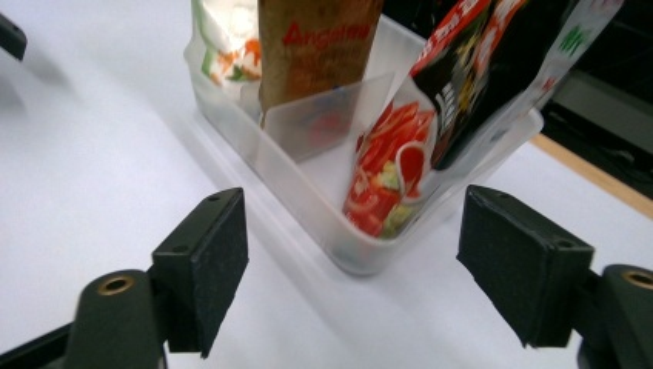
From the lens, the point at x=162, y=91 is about 11.8 in away.
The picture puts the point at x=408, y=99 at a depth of 8.1 in.
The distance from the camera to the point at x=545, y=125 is 68.9 in.
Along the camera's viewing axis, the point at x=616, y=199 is 12.7 in out.
